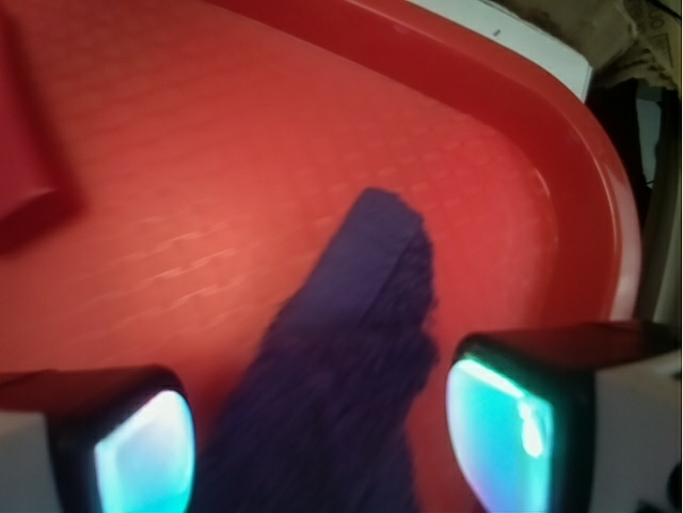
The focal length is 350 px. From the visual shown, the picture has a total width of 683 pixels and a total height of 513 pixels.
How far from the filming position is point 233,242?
10.2 cm

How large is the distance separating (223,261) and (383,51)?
0.08m

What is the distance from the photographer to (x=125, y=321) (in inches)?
3.74

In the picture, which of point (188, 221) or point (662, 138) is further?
point (662, 138)

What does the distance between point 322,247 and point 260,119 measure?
0.148 feet

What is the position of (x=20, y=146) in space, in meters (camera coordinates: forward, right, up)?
(0.087, -0.081, 0.031)

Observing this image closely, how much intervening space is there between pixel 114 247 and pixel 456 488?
0.392 feet

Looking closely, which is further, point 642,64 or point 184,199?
point 642,64

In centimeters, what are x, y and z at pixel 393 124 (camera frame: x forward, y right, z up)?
(11.3, 2.2, 4.4)

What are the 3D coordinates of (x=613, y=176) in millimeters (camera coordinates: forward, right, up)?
(101, 88, 26)

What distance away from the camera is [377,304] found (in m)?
0.10

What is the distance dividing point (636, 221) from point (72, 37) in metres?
0.19

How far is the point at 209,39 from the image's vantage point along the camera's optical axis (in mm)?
112

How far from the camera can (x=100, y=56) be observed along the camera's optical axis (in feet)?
0.35

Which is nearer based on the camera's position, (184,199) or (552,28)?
(184,199)

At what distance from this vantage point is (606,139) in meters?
0.10

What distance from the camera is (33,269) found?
0.10 metres

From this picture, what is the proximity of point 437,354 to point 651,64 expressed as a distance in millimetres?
153

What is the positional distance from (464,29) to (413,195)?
5.4cm

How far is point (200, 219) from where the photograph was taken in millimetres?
102

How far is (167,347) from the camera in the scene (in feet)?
0.31
